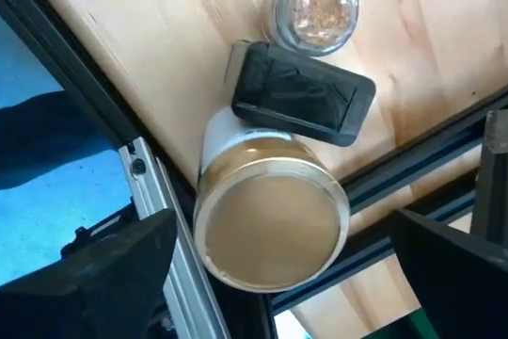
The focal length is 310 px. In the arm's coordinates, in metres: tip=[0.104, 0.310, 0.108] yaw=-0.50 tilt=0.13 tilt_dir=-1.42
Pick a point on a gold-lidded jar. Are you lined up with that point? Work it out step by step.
Gold-lidded jar: pixel (270, 221)
Where the gripper would land: (289, 219)
Error right in the picture ≈ -0.008 m
Error up in the picture ≈ -0.001 m
Picture right, in the arm's axes = (cos(yaw), sin(yaw)) = (cos(-0.50), sin(-0.50)) = (0.878, -0.479)
Picture up, in the arm's axes = (-sin(yaw), cos(yaw)) = (0.479, 0.878)
Move = error right * picture right + error up * picture up = -0.008 * (0.878, -0.479) + (-0.001) * (0.479, 0.878) = (-0.008, 0.003) m
Target = tip + move = (0.104, 0.310) + (-0.008, 0.003) = (0.096, 0.313) m
Distance to move = sqrt((-0.008)^2 + 0.003^2) = 0.009 m
Lined up (within 0.02 m)? 0.009 < 0.02, so yes
